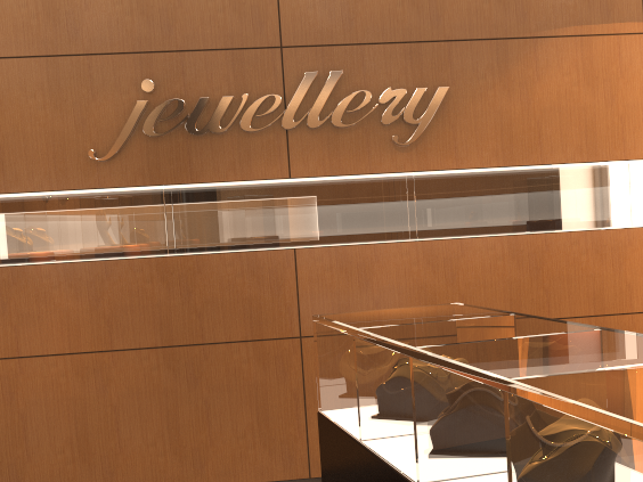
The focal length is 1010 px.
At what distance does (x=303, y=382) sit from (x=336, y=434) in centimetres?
230

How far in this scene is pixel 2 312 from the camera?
5.83 meters

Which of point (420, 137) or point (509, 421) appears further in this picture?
point (420, 137)

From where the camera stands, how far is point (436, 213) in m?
5.90

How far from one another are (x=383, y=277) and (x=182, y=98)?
5.00 feet

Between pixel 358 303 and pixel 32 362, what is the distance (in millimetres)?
1862

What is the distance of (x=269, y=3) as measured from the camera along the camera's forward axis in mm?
5853

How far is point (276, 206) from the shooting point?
587 centimetres

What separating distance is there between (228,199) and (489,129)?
5.15ft

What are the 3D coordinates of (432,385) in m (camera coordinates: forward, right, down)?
(2.50, 0.28, 0.36)

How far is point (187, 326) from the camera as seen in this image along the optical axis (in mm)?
5857

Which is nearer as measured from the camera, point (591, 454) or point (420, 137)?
point (591, 454)

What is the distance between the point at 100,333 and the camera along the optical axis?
5843 millimetres

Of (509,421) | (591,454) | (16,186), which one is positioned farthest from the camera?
(16,186)

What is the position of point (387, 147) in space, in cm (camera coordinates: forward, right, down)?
(588, 38, -54)

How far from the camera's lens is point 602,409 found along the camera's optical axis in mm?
1653

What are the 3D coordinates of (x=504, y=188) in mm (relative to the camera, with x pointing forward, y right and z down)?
(5906, 1078, -310)

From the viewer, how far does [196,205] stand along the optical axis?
5.86 m

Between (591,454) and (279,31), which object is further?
(279,31)

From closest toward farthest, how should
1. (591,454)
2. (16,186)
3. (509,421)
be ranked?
(591,454) → (509,421) → (16,186)

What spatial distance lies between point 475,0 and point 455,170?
0.99m

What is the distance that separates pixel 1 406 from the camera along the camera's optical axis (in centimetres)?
583

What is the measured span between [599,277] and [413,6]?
76.1 inches
